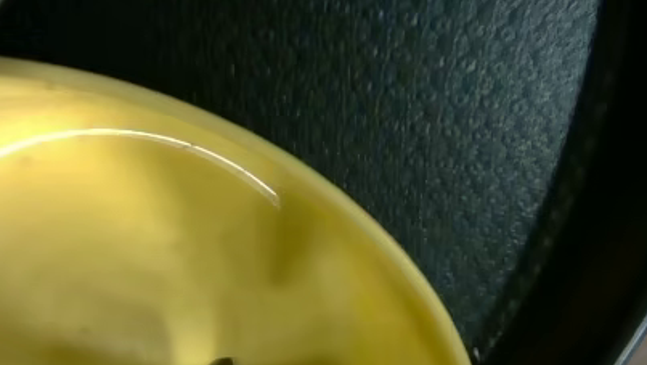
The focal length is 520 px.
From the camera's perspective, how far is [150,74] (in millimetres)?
101

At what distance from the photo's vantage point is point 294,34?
10.1 centimetres

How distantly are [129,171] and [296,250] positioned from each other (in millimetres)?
34

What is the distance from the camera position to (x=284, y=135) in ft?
0.351

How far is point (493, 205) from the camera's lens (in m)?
0.116

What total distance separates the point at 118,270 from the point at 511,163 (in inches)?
3.31

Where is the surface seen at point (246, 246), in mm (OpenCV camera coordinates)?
(-15, 12, 101)

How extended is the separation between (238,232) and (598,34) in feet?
0.273

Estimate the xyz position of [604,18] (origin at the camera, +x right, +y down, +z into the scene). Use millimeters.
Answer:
(57, -33, 104)

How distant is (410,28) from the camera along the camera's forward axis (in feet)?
0.336

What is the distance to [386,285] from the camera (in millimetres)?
101

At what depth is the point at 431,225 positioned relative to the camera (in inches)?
4.56

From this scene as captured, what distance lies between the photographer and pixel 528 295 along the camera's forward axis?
12.2cm

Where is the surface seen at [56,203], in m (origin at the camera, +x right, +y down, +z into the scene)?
(-0.047, 0.004, 0.095)

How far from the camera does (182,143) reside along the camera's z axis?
0.094 metres

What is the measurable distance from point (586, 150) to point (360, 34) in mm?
56

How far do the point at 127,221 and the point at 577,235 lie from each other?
96mm

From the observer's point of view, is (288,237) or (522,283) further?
(522,283)

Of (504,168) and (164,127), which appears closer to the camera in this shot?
(164,127)

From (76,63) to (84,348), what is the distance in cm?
5.5
